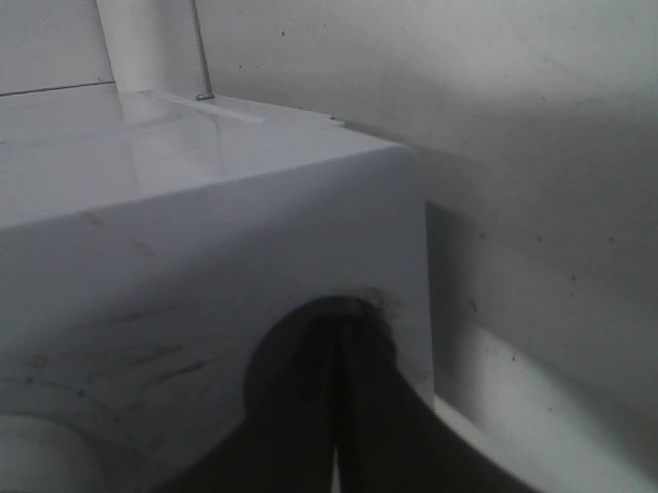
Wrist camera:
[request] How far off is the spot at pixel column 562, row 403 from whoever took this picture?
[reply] around 11.1 centimeters
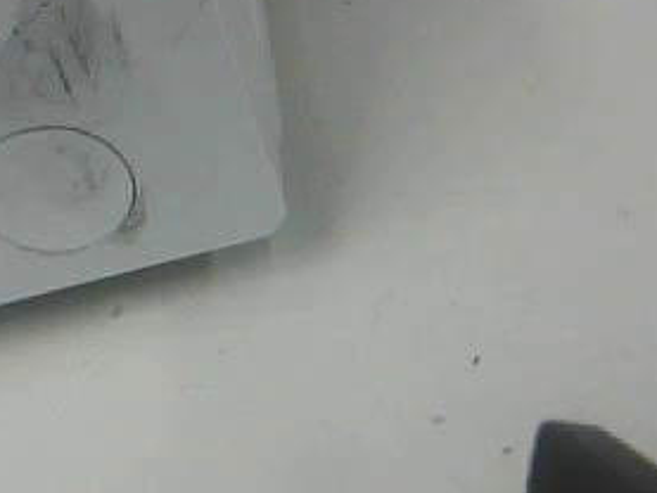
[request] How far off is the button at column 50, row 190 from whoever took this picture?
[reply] around 25.3 centimeters
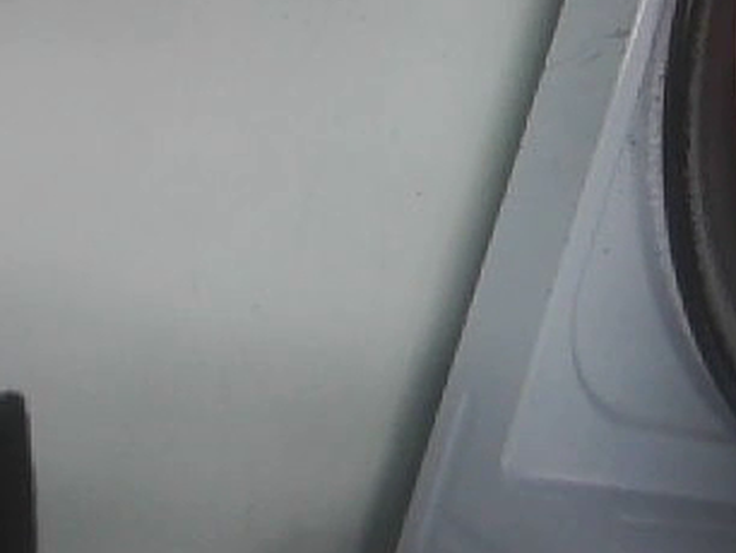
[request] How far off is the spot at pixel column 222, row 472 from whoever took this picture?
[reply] around 30.2 centimeters
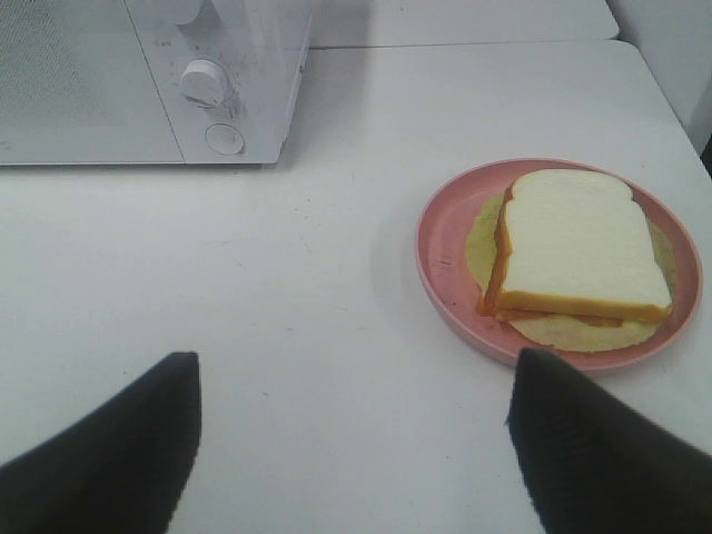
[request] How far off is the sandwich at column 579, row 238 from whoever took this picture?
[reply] around 40.6 centimeters
